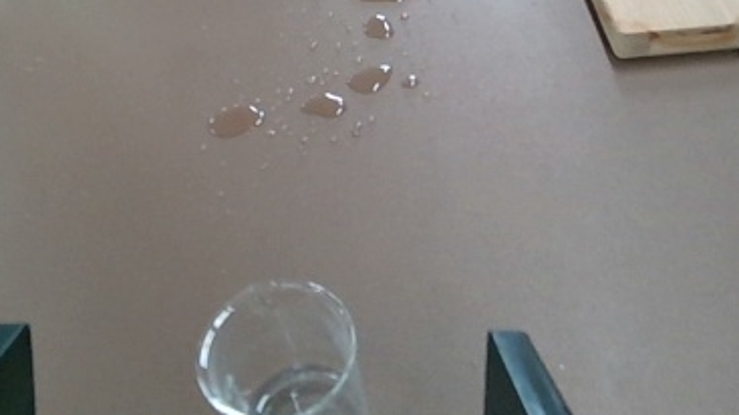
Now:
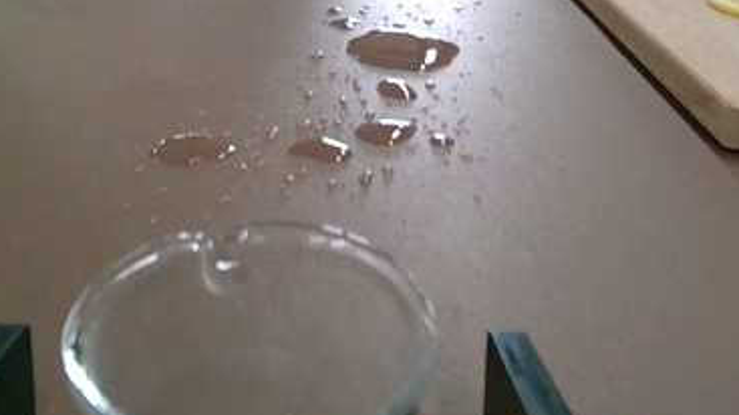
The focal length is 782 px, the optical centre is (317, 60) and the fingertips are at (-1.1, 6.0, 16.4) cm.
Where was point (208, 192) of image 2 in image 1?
[252, 161]
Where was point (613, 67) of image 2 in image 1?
out of view
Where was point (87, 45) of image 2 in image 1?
[140, 13]
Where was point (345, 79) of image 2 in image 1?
[339, 22]
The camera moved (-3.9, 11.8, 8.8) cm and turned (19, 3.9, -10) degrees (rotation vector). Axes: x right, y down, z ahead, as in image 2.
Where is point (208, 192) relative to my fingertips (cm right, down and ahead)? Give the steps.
In image 1: (252, 161)
Lens distortion: small
With the camera's turn undone = (252, 161) rotated by (-19, -3.9, 10) degrees = (145, 428)
Parallax in y = 428 − 192 = 236 px
Pixels from centre = 428 − 60 = 368 px
Depth = (focal length × move down − pixels from centre × move ahead) / parallax = (782 × 11.8 − 368 × 8.8) / 236 = (9227.6 − 3238.4) / 236 = 5989.2 / 236 = 25.4 cm
Right of the camera = (x − centre x) × depth / focal length = (208 − 317) × 25.4 / 782 = -3.5 cm
Down from the camera = (y − centre y) × depth / focal length = (192 − 60) × 25.4 / 782 = 4.3 cm
Offset = (right, down, depth) − fingertips = (-3.5, 4.3, 25.4) − (-1.1, 6.0, 16.4) = (-2.4, -1.7, 9.0) cm
Would closing now pinch that exact spot? no
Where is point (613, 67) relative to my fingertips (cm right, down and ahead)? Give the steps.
In image 1: out of view, so can't triangulate
Estimated depth ≈ 37.2 cm
Right of the camera = (x − centre x) × depth / focal length = (613 − 317) × 37.2 / 782 = 14.1 cm
Down from the camera = (y − centre y) × depth / focal length = (67 − 60) × 37.2 / 782 = 0.3 cm
Offset = (right, down, depth) − fingertips = (14.1, 0.3, 37.2) − (-1.1, 6.0, 16.4) = (15.2, -5.7, 20.8) cm
Would closing now pinch that exact spot? no
